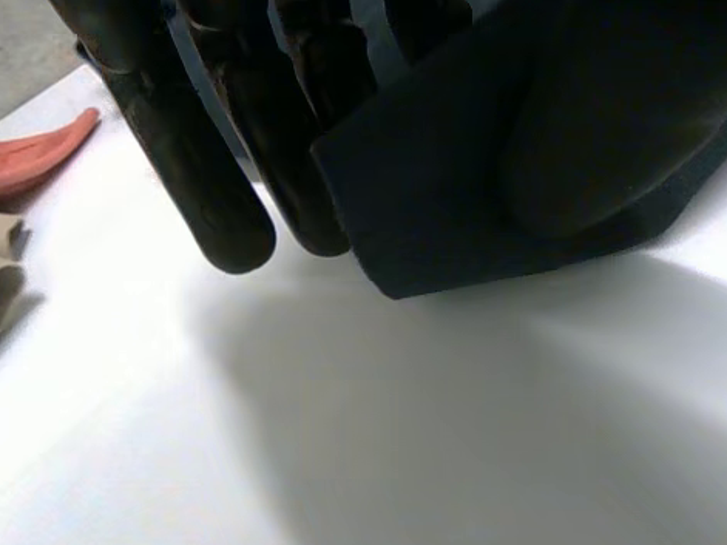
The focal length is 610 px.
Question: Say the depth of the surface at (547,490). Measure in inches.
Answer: Maybe 4.6 in.

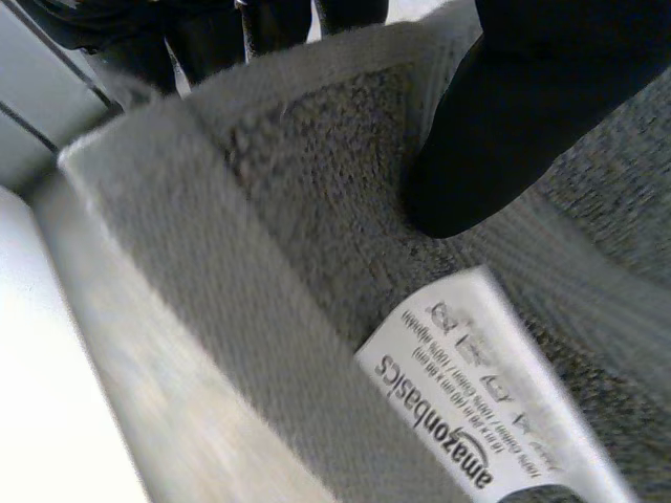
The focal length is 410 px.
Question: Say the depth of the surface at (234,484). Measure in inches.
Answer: Maybe 20.6 in.

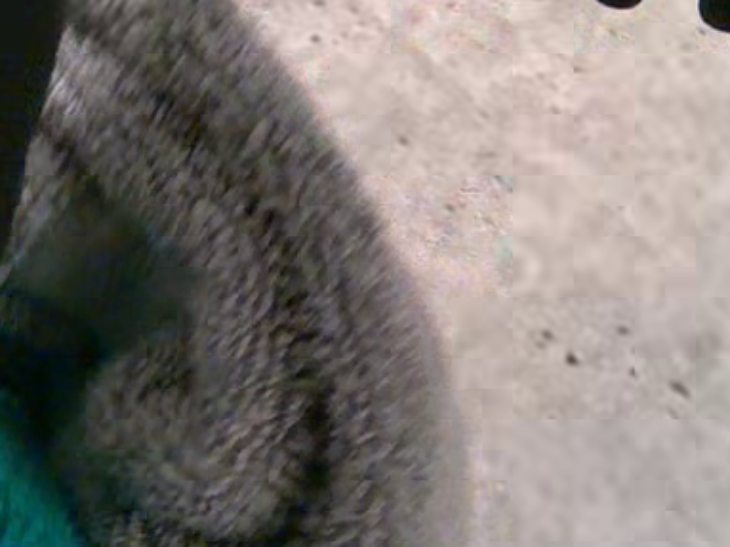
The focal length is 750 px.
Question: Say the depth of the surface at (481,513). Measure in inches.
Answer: Maybe 20.0 in.

